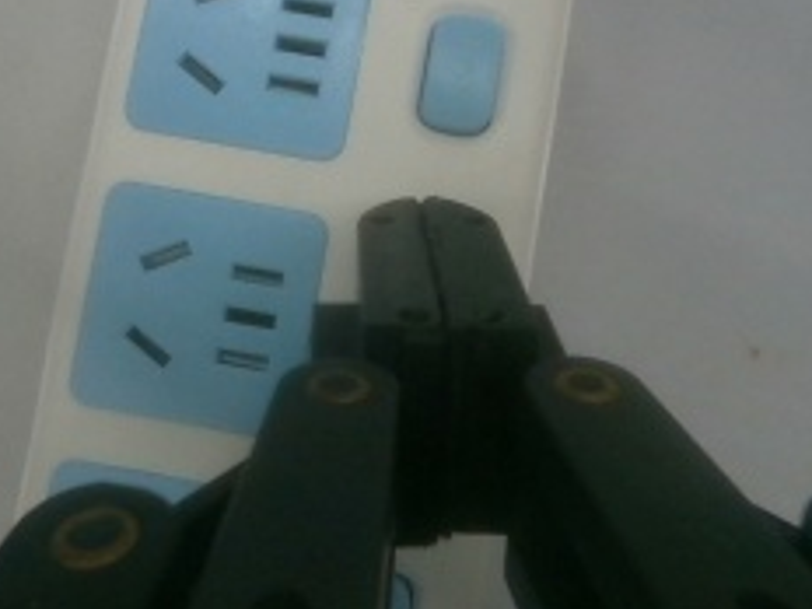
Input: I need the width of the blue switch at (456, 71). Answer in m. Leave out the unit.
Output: 0.012
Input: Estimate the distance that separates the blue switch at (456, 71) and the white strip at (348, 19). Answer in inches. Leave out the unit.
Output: 0.7
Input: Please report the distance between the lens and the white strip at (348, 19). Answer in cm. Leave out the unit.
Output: 11.7
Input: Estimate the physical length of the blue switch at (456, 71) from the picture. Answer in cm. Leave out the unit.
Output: 1.9
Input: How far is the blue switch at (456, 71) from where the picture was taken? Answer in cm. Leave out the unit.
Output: 11.6
